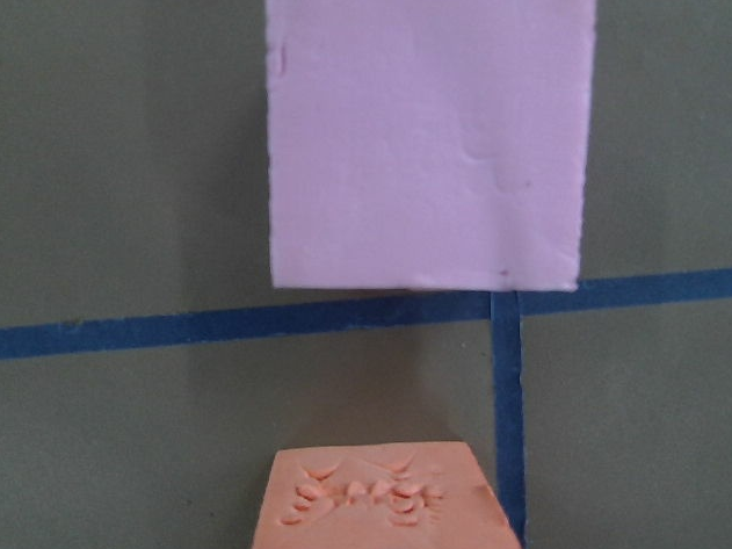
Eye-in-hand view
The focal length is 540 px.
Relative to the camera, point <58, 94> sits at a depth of 6 inches.
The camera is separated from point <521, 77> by 4 inches.
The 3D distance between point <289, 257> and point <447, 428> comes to 4 inches.
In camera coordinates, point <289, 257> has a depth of 4 inches.
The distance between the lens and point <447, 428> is 7 inches.
